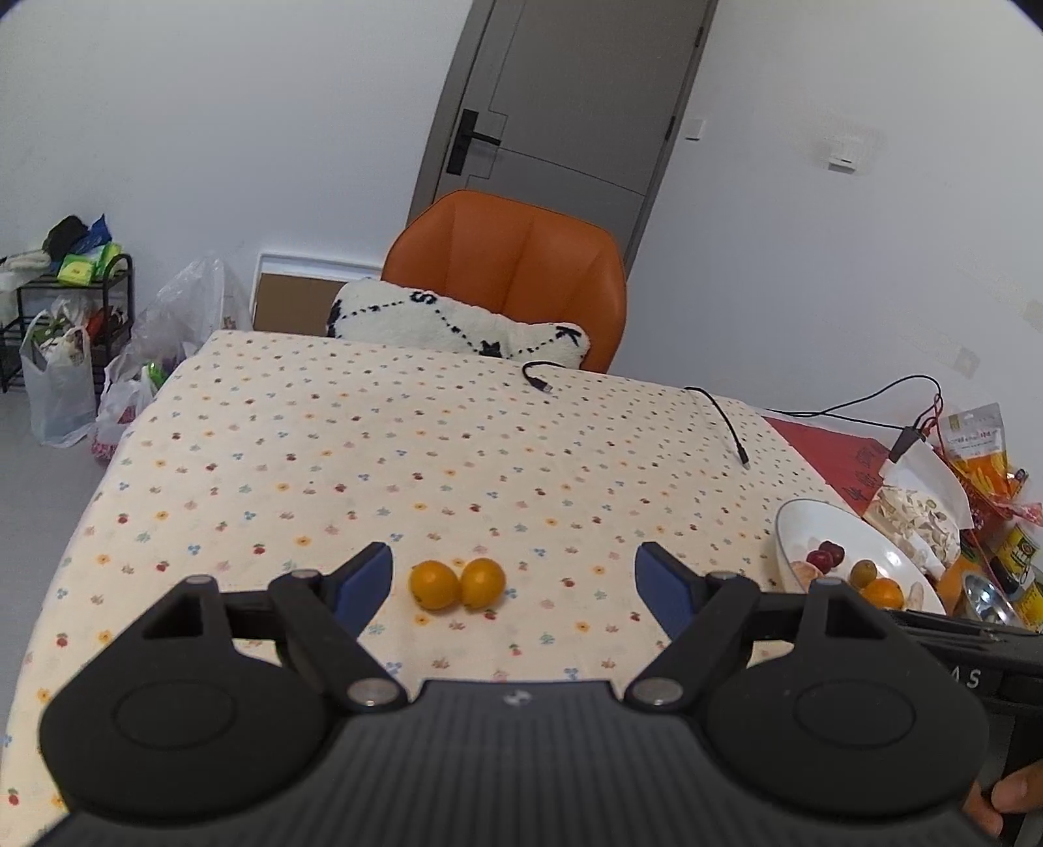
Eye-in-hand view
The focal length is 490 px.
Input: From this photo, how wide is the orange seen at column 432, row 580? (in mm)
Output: Close to 24 mm.
